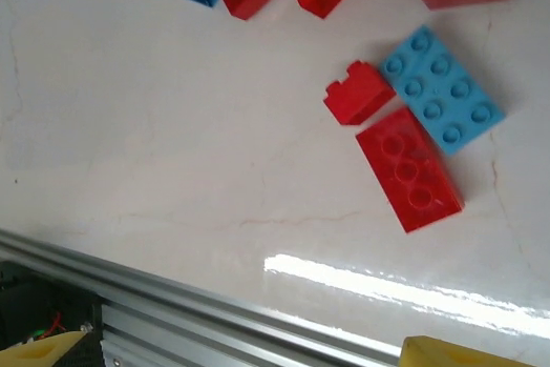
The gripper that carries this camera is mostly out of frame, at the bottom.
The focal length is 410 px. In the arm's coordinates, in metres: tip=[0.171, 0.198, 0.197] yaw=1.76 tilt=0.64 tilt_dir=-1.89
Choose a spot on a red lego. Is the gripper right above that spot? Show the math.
Red lego: pixel (403, 157)
Going straight down, the gripper lands at: (409, 225)
Offset right in the image ≈ -0.006 m
Offset up in the image ≈ 0.037 m
Image right, in the arm's axes = (cos(yaw), sin(yaw)) = (cos(1.76), sin(1.76)) = (-0.188, 0.982)
Image up, in the arm's axes = (-sin(yaw), cos(yaw)) = (-0.982, -0.188)
Move = offset right × image right + offset up × image up = -0.006 × (-0.188, 0.982) + 0.037 × (-0.982, -0.188) = (-0.035, -0.013) m
Goal = tip + move = (0.171, 0.198) + (-0.035, -0.013) = (0.136, 0.185) m
Length of the move = √((-0.035)² + (-0.013)²) = 0.037 m
Lined up (within 0.02 m)? 0.037 ≥ 0.02, so no
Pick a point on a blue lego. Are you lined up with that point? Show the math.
Blue lego: pixel (449, 104)
Going straight down, the gripper lands at: (409, 225)
Offset right in the image ≈ 0.016 m
Offset up in the image ≈ 0.065 m
Image right, in the arm's axes = (cos(yaw), sin(yaw)) = (cos(1.76), sin(1.76)) = (-0.188, 0.982)
Image up, in the arm's axes = (-sin(yaw), cos(yaw)) = (-0.982, -0.188)
Move = offset right × image right + offset up × image up = 0.016 × (-0.188, 0.982) + 0.065 × (-0.982, -0.188) = (-0.067, 0.003) m
Goal = tip + move = (0.171, 0.198) + (-0.067, 0.003) = (0.104, 0.201) m
Length of the move = √((-0.067)² + 0.003²) = 0.067 m
Lined up (within 0.02 m)? 0.067 ≥ 0.02, so no
